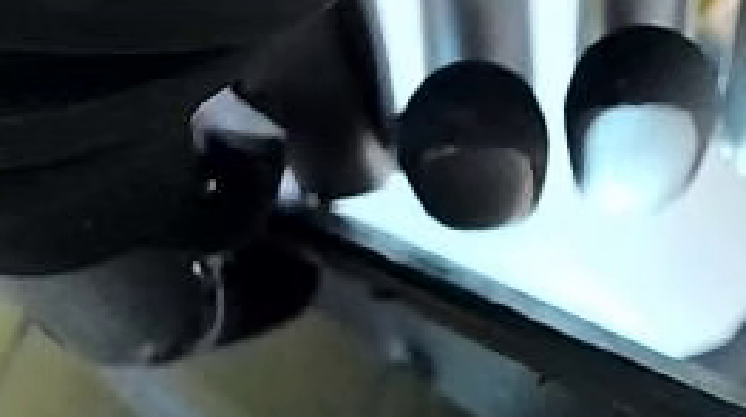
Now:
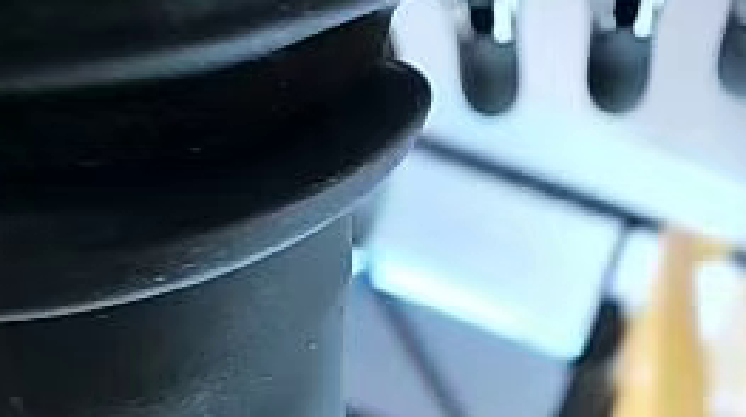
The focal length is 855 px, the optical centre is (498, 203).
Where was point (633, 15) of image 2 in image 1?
moved
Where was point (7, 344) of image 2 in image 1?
on the gripper
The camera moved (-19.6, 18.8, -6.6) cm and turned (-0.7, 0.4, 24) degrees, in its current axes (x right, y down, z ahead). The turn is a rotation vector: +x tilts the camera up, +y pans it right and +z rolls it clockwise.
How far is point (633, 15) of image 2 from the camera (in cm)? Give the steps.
In image 1: it moved, so can't triangulate
Estimated depth ≈ 18.7 cm
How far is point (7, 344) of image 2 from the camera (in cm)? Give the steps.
In image 1: it moves with the camera, so can't triangulate
Estimated depth ≈ 7.6 cm
